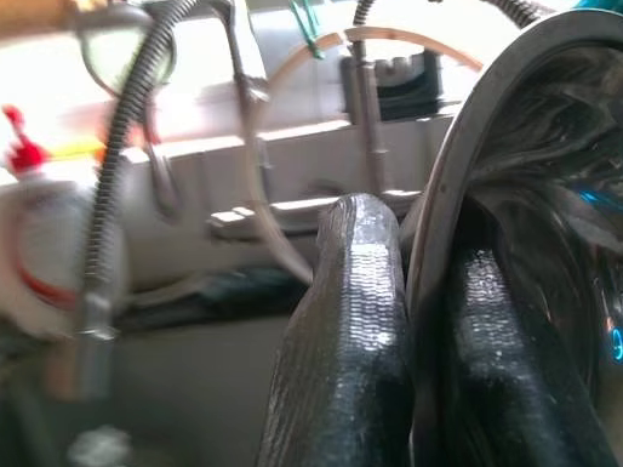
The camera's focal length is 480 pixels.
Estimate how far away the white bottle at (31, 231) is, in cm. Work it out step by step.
True size ≈ 14.4 cm
Opposite edges: (19, 325), (42, 149)
Size in pixels = sqrt((42 - 19)^2 + (325 - 149)^2) = 177 px
Distance from the camera = focal length * true size / size in pixels = 480 * 14.4 / 177 = 39.1 cm
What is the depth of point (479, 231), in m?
0.07
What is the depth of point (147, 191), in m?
0.43
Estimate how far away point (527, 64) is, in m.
0.09
